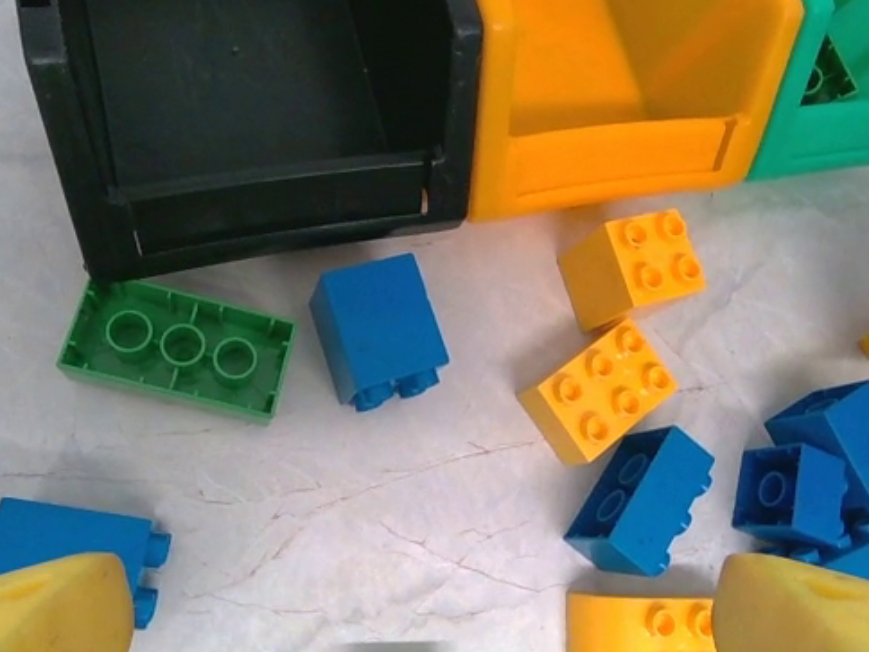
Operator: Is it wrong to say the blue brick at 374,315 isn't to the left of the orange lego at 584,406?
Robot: Yes
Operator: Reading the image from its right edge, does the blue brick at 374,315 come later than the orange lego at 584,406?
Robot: Yes
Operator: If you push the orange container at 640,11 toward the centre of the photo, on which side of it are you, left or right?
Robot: Right
